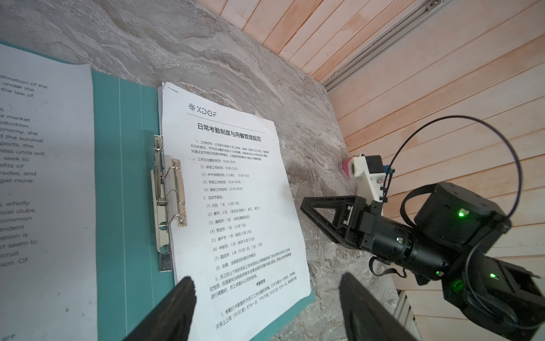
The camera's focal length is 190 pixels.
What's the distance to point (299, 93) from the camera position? Roughly 21.4 in
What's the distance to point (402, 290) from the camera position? Roughly 24.5 in
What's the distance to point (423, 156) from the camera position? Roughly 23.1 in
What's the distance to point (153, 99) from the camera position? Roughly 9.4 in
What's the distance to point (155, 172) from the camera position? Roughly 8.2 in
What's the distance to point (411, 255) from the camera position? Roughly 10.1 in
